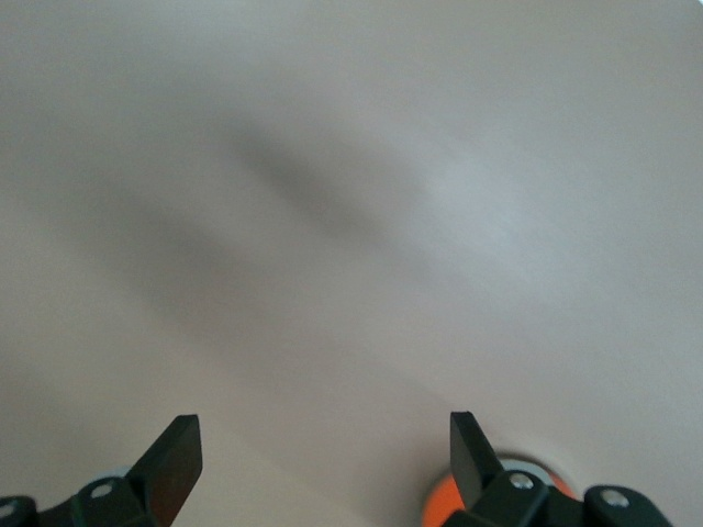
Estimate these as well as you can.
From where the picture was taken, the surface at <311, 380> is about 19 inches away.
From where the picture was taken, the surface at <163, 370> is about 20 inches away.
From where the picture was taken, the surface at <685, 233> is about 16 inches away.
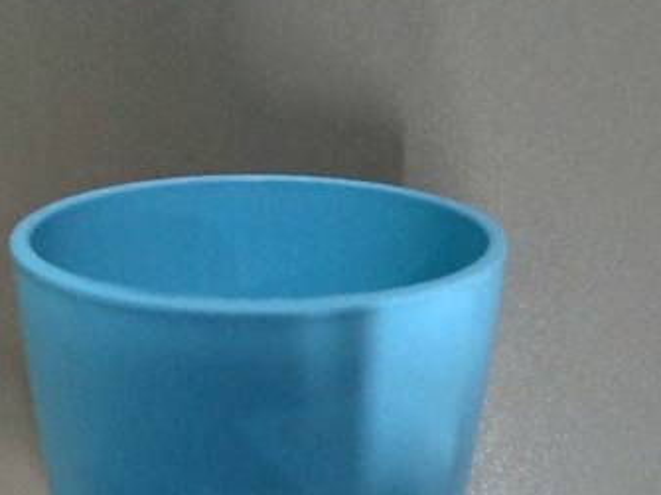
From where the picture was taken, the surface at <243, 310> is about 4 inches away.
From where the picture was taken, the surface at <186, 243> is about 6 inches away.
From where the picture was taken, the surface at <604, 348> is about 7 inches away.
